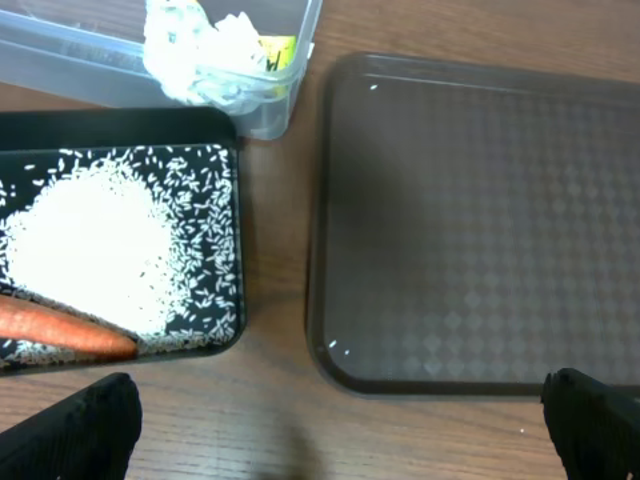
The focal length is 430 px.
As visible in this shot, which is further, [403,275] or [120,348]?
[403,275]

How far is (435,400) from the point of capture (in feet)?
1.025

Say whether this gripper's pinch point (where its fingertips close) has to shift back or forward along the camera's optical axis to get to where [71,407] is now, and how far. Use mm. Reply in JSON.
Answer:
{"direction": "back", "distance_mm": 19}

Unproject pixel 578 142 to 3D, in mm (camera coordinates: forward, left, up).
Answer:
(400, -247, 94)

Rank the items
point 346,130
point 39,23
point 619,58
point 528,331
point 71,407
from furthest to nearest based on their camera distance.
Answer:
1. point 619,58
2. point 346,130
3. point 528,331
4. point 39,23
5. point 71,407

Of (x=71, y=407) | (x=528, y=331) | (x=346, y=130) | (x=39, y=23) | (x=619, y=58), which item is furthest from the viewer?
(x=619, y=58)

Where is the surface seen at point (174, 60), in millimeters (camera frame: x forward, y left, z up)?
(330, 109, 135)

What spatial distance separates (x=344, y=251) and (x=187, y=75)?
179 mm

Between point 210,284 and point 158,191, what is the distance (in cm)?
8.8

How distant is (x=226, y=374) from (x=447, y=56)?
355mm

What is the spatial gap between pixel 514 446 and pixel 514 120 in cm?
28.4

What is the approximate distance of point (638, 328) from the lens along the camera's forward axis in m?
0.349

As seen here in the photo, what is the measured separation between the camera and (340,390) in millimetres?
311

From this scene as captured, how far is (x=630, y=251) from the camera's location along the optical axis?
1.214 feet

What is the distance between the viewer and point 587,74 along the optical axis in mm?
430

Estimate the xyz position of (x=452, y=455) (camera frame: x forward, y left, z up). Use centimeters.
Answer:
(31.1, -9.7, -15.8)

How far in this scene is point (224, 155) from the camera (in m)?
0.367

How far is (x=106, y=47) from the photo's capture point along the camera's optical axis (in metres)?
0.286

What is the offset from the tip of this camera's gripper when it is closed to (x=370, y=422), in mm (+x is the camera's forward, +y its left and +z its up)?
(220, -33, -99)

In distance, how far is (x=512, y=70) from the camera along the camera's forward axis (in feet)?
1.365

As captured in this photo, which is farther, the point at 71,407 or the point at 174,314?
the point at 174,314

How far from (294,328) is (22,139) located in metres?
0.257

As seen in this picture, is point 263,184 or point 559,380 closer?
point 559,380

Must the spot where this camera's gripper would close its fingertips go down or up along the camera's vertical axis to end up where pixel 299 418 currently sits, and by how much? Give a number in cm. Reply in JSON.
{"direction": "down", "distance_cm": 9.4}

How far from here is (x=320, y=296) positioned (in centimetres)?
33.7

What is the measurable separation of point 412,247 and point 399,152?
0.088 metres

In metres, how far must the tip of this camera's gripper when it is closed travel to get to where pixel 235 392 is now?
0.241
